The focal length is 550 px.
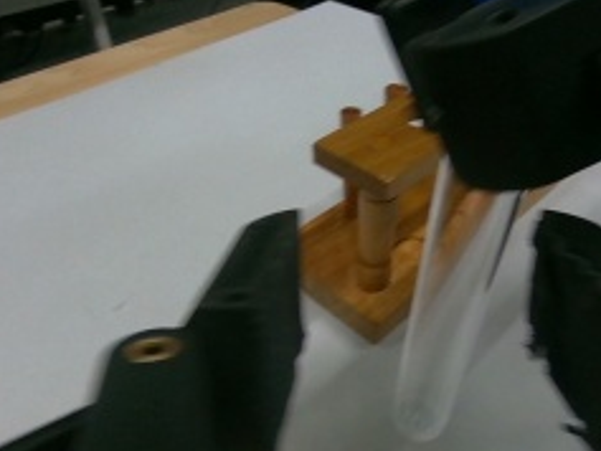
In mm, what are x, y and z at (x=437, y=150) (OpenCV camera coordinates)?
(49, -27, 193)

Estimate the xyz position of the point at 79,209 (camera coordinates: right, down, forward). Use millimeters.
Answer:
(-118, -9, 315)

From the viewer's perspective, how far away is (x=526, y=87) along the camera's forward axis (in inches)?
2.47

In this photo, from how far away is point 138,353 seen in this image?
73 millimetres

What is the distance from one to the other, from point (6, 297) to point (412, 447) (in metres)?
0.194

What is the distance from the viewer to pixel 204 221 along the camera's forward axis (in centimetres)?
30.3

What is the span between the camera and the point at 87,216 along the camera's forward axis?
1.017ft

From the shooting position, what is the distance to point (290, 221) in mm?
102

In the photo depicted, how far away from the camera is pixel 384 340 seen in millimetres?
235

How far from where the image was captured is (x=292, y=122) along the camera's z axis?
0.378 metres

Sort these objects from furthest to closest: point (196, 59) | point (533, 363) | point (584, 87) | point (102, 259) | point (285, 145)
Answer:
point (196, 59), point (285, 145), point (102, 259), point (533, 363), point (584, 87)

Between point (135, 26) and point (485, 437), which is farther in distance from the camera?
point (135, 26)

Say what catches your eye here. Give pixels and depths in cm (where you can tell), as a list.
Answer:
- wooden tube stand [376, 224]: 21.4 cm
- clear test tube [452, 300]

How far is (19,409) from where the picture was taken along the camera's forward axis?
22.3 cm

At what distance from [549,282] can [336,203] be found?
0.738 feet

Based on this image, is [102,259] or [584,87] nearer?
[584,87]

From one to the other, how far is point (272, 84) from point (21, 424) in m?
0.283

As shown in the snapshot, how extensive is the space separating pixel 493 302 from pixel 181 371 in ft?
0.680
